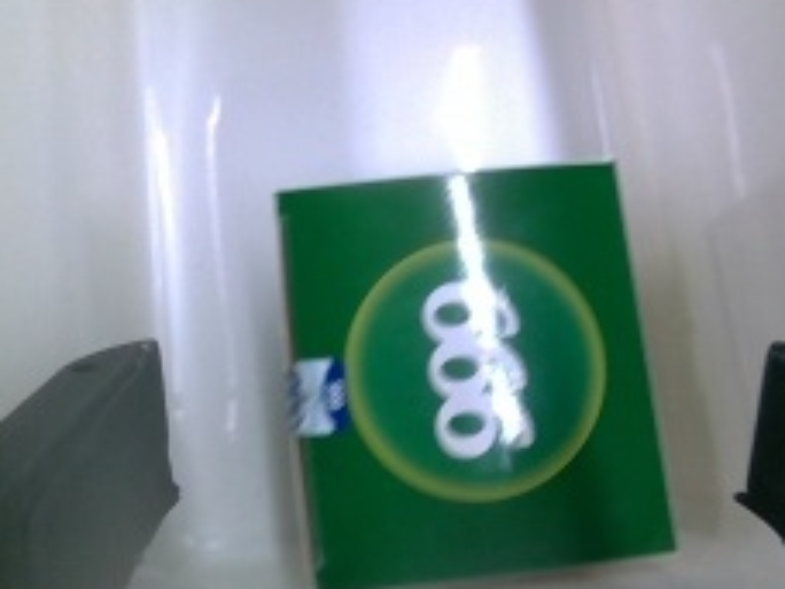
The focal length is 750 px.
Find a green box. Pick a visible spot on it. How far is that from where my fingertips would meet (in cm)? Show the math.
Where the fingertips would meet: pixel (453, 391), depth ≈ 11.2 cm
Green box: pixel (473, 408), depth ≈ 15.1 cm
Ahead = object depth - fingertip depth = 15.1 - 11.2 = 3.9 cm
Right of the fingertips ≈ 0.7 cm
Down from the fingertips ≈ 0.6 cm
Total distance = sqrt(ahead^2 + right^2 + down^2) = sqrt(3.9^2 + 0.7^2 + 0.6^2) = 4.0 cm
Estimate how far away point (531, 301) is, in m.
0.154
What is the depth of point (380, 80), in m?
0.243
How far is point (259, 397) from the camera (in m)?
0.229
